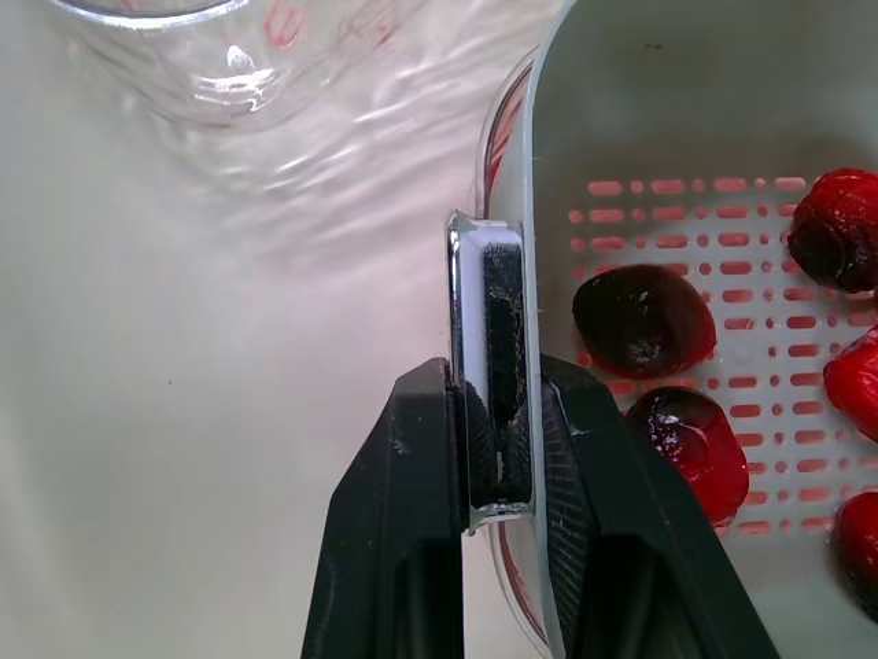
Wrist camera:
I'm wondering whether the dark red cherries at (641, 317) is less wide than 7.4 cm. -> Yep.
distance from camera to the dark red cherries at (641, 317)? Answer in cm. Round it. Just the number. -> 13
